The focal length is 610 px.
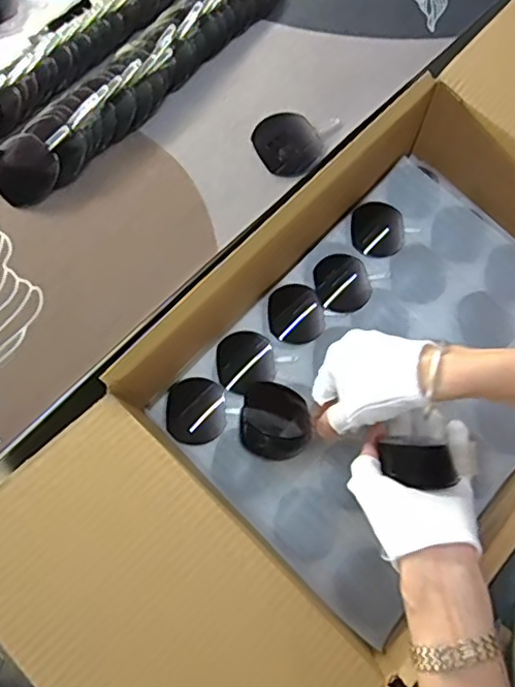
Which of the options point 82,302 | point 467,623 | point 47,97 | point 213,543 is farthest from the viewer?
point 47,97

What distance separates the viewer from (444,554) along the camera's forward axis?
0.398 metres

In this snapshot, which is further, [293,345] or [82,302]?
[293,345]

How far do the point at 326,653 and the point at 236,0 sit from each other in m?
0.563

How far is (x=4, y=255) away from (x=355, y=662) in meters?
0.413

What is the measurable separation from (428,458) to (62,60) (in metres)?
0.474

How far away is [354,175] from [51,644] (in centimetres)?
48.8

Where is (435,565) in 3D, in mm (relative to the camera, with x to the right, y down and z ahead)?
(116, 144, 397)

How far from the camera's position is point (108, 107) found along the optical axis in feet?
1.764

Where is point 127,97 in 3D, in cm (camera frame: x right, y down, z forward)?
(-11.5, -21.8, 54.1)

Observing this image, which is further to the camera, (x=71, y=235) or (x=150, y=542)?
(x=71, y=235)

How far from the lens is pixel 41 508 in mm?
458

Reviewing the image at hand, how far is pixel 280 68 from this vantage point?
1.838ft

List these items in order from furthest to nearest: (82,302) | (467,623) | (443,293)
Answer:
(443,293) → (82,302) → (467,623)

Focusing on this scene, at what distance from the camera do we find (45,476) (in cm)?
46.5

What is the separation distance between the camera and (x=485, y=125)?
0.560 m

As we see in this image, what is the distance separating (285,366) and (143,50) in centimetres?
32.2

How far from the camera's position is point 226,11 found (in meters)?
0.567

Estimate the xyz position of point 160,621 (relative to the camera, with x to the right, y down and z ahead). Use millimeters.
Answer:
(-67, 194, 443)

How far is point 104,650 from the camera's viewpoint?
0.433 metres

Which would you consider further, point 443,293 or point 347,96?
point 443,293

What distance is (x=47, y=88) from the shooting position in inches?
22.01

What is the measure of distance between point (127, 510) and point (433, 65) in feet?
1.561
